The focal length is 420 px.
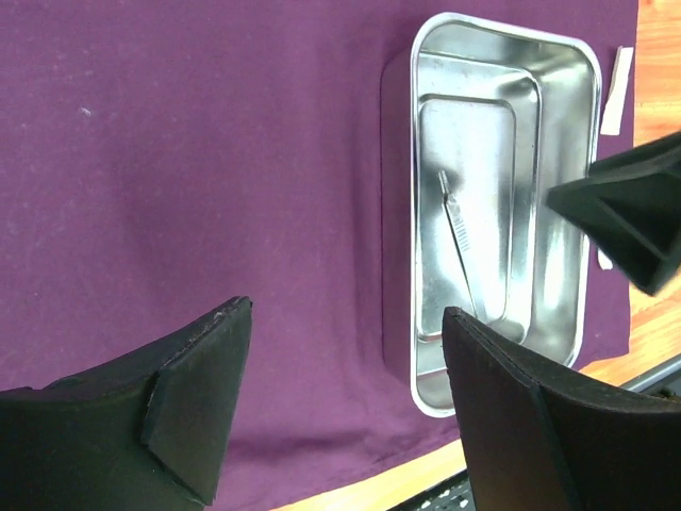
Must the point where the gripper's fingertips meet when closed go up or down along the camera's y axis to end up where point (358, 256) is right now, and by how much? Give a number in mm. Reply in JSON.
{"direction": "up", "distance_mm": 21}

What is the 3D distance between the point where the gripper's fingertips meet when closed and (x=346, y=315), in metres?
0.124

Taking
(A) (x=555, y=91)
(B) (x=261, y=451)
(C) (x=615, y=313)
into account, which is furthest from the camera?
(C) (x=615, y=313)

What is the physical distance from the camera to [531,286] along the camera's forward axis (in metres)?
0.345

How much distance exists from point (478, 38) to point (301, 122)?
0.408ft

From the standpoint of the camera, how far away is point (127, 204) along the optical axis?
0.684 feet

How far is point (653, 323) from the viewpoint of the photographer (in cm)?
44.1

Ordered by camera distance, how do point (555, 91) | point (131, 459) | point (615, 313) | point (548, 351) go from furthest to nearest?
point (615, 313) > point (548, 351) > point (555, 91) > point (131, 459)

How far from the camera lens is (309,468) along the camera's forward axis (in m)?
0.264

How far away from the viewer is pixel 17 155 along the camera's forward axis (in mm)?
186

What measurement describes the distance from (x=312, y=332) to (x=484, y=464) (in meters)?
0.171

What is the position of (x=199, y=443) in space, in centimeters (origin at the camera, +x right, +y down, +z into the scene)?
(-3.6, 4.5, 10.1)

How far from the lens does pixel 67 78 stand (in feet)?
0.623

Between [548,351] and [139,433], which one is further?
[548,351]

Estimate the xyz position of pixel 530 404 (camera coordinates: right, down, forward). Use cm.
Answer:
(3.4, 2.7, 7.6)

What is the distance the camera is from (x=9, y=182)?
0.612 ft

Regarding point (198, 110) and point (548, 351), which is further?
point (548, 351)

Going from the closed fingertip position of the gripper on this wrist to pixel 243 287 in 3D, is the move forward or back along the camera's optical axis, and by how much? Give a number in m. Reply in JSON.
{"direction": "forward", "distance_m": 0.091}

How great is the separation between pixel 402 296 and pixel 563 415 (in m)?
0.188

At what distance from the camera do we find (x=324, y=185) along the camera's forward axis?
254 millimetres

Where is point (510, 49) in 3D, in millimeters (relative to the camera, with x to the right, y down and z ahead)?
(109, -141, 276)

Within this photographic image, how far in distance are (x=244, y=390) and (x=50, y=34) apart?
0.668ft

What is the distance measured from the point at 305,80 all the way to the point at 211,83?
54 millimetres

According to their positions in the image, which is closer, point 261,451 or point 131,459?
point 131,459

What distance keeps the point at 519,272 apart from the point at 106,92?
0.307 metres

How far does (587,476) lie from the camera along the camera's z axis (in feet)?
0.199

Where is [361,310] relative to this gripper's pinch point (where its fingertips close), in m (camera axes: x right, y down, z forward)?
(0.010, 0.015, 0.128)
